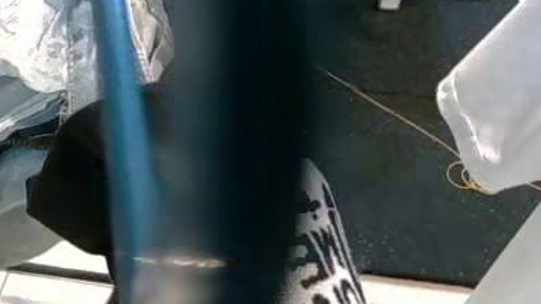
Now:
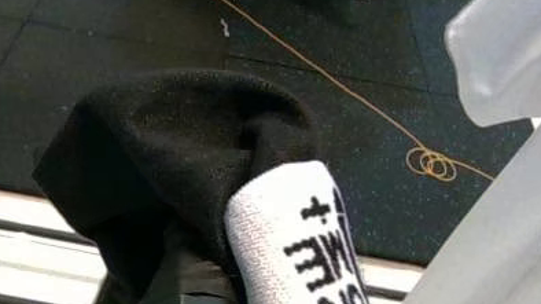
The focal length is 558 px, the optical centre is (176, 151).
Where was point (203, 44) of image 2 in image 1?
hidden
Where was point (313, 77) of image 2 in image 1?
[344, 95]
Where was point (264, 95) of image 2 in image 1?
on the gripper
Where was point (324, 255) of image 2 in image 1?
on the gripper
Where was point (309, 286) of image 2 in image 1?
on the gripper
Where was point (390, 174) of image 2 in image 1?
[430, 190]
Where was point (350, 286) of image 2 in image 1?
on the gripper
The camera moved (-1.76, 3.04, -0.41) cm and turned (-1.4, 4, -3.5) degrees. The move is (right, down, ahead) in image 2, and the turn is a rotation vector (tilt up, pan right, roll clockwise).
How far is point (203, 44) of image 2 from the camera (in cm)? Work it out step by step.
Same point in image 1: hidden, so can't triangulate
Depth ≈ 124.9 cm
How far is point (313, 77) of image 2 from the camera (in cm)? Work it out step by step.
Same point in image 1: (344, 95)
Lens distortion: small
With the camera's turn undone = (344, 95) rotated by (1.4, -4, 3.5) degrees = (306, 91)
Parallax in y = 91 − 77 = 14 px
Pixels from centre = 91 − 151 = -60 px
Depth = (focal length × move down − pixels from centre × move ahead) ÷ parallax = (558 × 3.04 − (-60) × (-0.41)) ÷ 14 = (1696.32 − 24.6) ÷ 14 = 1671.72 ÷ 14 = 119.4 cm
